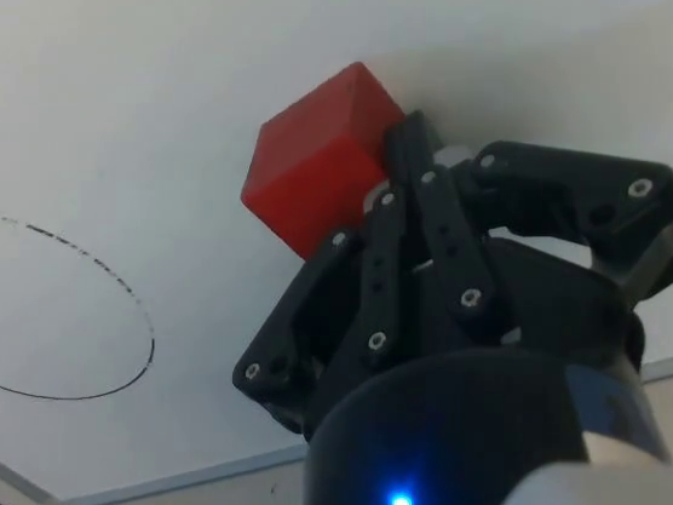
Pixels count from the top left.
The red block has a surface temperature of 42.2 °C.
1. Using depth, how far is the black drawn circle located at <51, 310> from the red cube located at <317, 164>?
Somewhere around 21.3 centimetres.
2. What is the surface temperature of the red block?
The red block's surface temperature is 42.2 °C.
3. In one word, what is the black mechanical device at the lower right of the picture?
Gripper
4. Please tell me whether the red cube located at <317, 164> or the spot at <649, 201> is farther from the camera.
Probably the red cube located at <317, 164>.
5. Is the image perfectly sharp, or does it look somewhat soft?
The image looks somewhat soft and slightly blurry.
6. how far away is the spot at <339, 11> from the camera in this shot
Approximately 25.5 centimetres.
7. The black drawn circle located at <51, 310> closer than 52 centimetres to the lens?
Yes.
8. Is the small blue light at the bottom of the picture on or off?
It is on.
